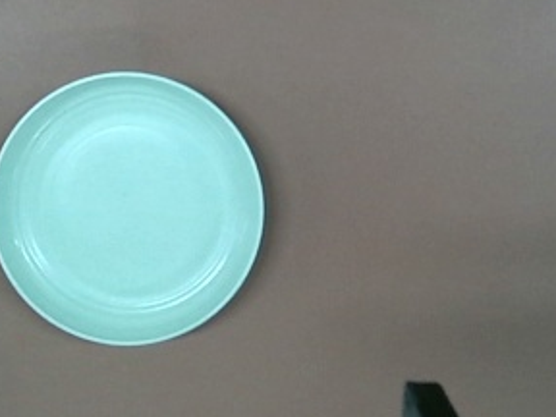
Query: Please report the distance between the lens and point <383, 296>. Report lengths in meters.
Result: About 0.582 meters.
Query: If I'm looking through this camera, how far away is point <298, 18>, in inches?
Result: About 21.5 inches.
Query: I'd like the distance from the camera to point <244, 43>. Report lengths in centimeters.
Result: About 54.8 centimeters.
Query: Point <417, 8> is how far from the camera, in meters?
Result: About 0.549 meters.
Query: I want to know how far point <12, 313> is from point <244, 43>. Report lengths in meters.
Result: About 0.272 meters.
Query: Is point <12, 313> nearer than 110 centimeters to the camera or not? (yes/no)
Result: Yes.
